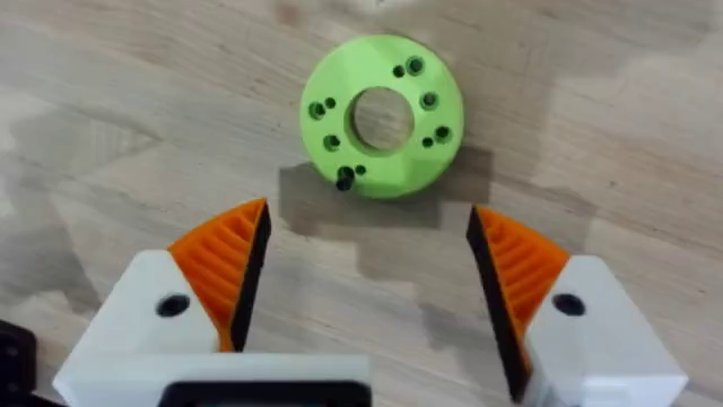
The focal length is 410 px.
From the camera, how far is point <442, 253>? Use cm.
That's 26.4 cm.
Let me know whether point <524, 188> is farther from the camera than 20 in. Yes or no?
no
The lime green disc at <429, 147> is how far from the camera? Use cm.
Close to 22.5 cm.
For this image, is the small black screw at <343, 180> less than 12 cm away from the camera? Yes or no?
no
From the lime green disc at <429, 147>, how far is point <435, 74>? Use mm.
Somewhere around 38 mm.
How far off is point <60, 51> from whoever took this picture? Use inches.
It's about 10.0 in away.
